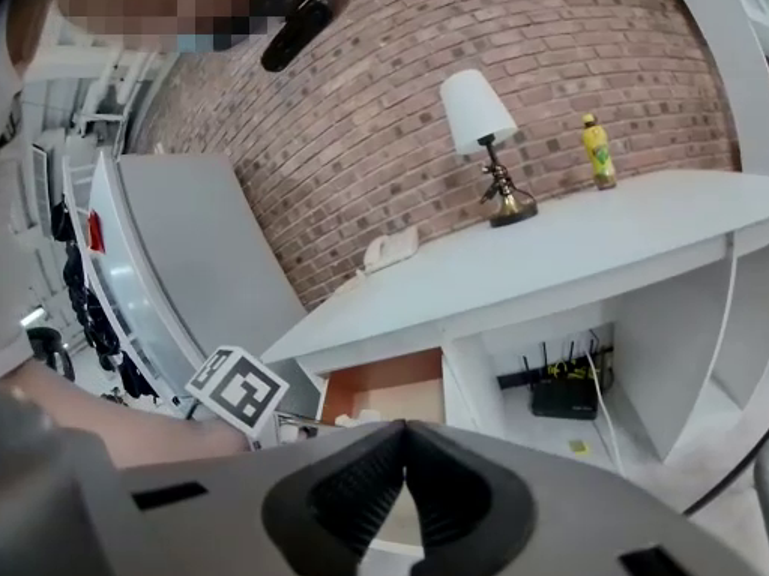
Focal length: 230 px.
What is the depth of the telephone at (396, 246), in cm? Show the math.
True size ~ 18.0 cm
Edges: (363, 258), (417, 240)
Size in the image = sqrt((417 - 363)**2 + (258 - 240)**2) = 57 px
Distance = focal length * true size / size in the image = 230 * 18.0 / 57 = 72.6 cm
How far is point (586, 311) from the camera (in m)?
0.677
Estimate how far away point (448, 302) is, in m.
0.274
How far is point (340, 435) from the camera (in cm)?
8.6
